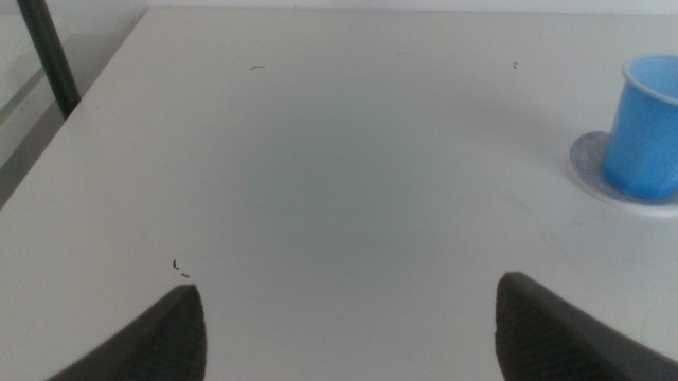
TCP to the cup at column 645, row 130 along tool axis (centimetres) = 19
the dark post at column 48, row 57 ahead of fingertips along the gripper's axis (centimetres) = 31
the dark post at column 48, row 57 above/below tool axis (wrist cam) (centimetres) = 3 up
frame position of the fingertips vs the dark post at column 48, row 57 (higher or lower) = lower
